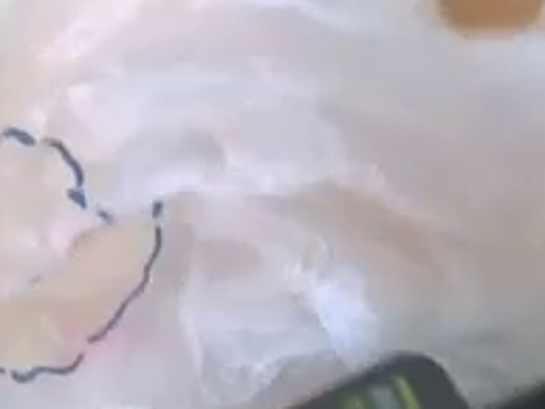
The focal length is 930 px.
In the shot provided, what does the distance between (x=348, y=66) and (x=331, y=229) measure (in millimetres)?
36

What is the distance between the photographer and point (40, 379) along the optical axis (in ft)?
0.77

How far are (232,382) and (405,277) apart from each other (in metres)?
0.05

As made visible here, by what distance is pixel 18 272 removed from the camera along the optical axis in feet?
0.73

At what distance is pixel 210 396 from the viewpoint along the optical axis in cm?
23.1

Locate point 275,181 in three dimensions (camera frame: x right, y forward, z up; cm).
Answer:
(0.0, 21.1, 0.5)

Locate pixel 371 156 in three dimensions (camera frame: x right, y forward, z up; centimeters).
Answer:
(2.1, 20.7, 1.0)

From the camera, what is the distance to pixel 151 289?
0.746 feet

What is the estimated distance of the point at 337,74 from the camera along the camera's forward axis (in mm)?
205

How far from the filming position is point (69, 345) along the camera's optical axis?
0.23m

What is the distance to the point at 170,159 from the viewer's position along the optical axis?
8.40 inches

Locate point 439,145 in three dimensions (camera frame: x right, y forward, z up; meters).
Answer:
(0.036, 0.207, 0.013)

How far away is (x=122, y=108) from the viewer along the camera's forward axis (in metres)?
0.21

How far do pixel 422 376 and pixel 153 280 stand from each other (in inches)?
3.01

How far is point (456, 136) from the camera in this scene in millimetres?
207
